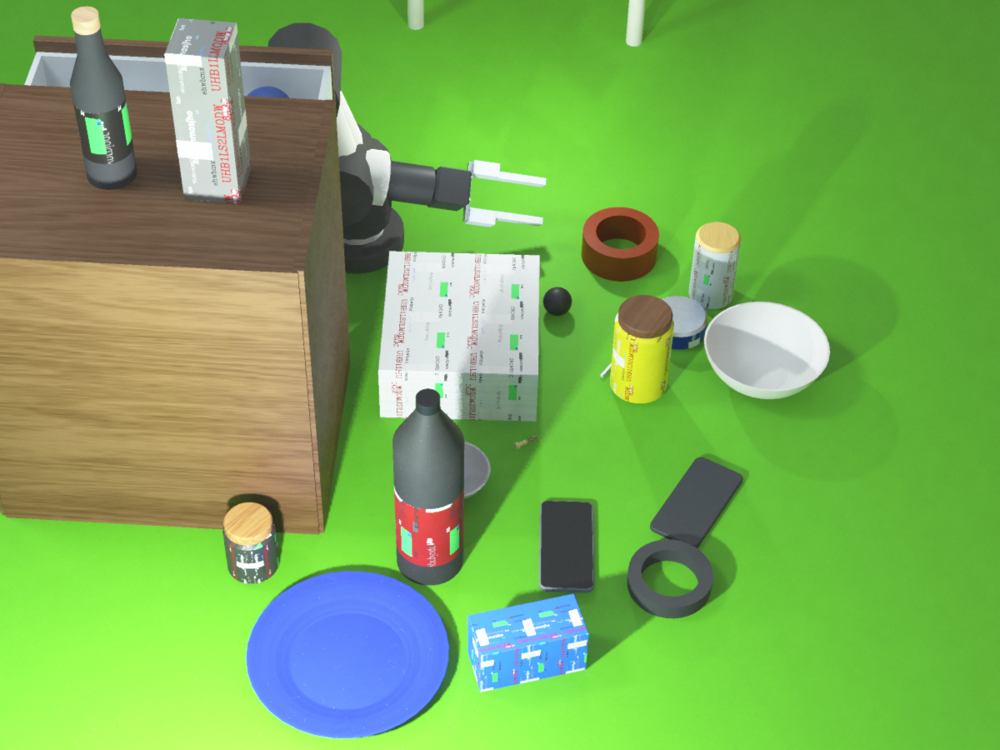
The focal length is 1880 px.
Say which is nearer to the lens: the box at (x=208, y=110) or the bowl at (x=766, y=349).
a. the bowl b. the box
b.
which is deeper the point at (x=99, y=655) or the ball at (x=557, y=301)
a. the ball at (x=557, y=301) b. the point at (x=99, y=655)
a.
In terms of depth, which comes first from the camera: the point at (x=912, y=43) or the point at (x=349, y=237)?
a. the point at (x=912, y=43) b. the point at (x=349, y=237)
b.
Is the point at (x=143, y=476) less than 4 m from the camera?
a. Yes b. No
a.
